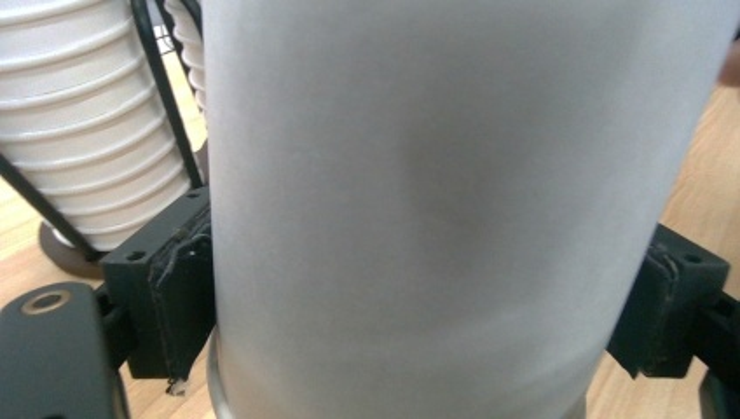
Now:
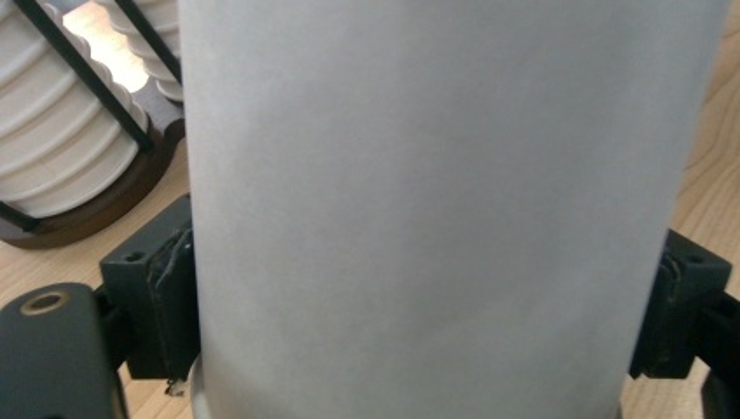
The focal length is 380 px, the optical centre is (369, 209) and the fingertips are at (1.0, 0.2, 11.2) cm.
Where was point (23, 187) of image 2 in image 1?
[104, 224]
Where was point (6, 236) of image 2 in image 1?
[65, 263]
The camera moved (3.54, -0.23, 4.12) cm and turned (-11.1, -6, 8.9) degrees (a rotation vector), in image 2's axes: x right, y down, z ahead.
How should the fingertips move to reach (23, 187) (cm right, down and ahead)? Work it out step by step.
Match in image 1: (104, 224)
Lens distortion: small
With the camera's turn undone = (104, 224) rotated by (11.1, 6, -8.9) degrees = (159, 187)
Parallax in x = 159 - 23 = 136 px
Pixels from centre = 159 - 369 = -210 px
Depth = (focal length × move right - pixels from centre × move ahead) / parallax = (380 × 3.54 - (-210) × 4.12) / 136 = (1345.2 - (-865.2)) / 136 = 2210.4 / 136 = 16.3 cm
Right of the camera ≈ -15.0 cm
Down from the camera ≈ -1.0 cm
Offset = (right, down, depth) - fingertips = (-15.0, -1.0, 16.3) - (1.0, 0.2, 11.2) = (-16.0, -1.2, 5.1) cm
Would the fingertips close on that exact spot? no
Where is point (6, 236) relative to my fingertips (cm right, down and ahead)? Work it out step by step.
Match in image 1: (65, 263)
Lens distortion: small
With the camera's turn undone = (65, 263) rotated by (11.1, 6, -8.9) degrees = (135, 227)
Parallax in x = 135 - 6 = 129 px
Pixels from centre = 135 - 369 = -234 px
Depth = (focal length × move right - pixels from centre × move ahead) / parallax = (380 × 3.54 - (-234) × 4.12) / 129 = (1345.2 - (-964.08)) / 129 = 2309.28 / 129 = 17.9 cm
Right of the camera ≈ -17.3 cm
Down from the camera ≈ 1.3 cm
Offset = (right, down, depth) - fingertips = (-17.3, 1.3, 17.9) - (1.0, 0.2, 11.2) = (-18.3, 1.1, 6.7) cm
Would the fingertips close on that exact spot? no
